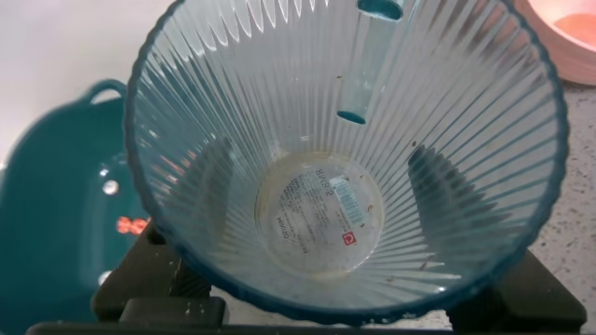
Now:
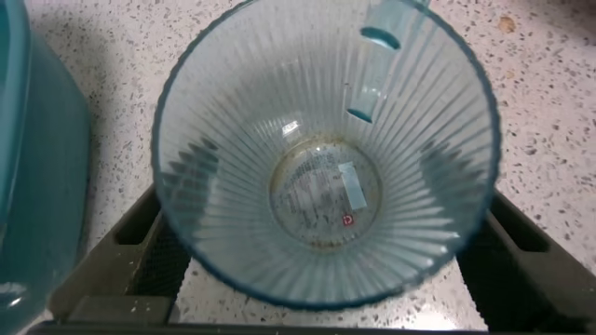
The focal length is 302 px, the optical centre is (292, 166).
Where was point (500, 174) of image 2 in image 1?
[481, 175]
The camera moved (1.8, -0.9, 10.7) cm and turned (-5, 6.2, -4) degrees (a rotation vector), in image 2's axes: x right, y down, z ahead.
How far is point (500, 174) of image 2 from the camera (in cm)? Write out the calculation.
In image 1: (481, 175)
Lens distortion: small
Without the rotation = (481, 175) rotated by (5, -6.2, 4) degrees = (438, 160)
Disparity in x = 438 - 500 = -62 px
Pixels from centre = 438 - 292 = 146 px
Depth = (focal length * move right - pixels from centre * move ahead) / disparity = (302 * 1.8 - 146 * 10.7) / (-62) = (543.6 - 1562.2) / (-62) = -1018.6 / (-62) = 16.4 cm
